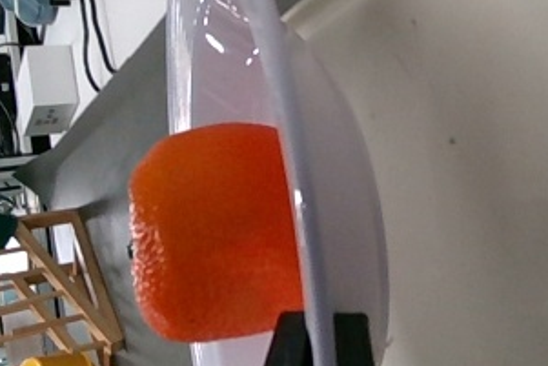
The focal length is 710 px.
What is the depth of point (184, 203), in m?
0.193
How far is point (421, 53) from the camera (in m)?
0.271
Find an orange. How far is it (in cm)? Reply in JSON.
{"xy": [217, 268], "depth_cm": 19.1}
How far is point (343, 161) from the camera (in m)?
0.165
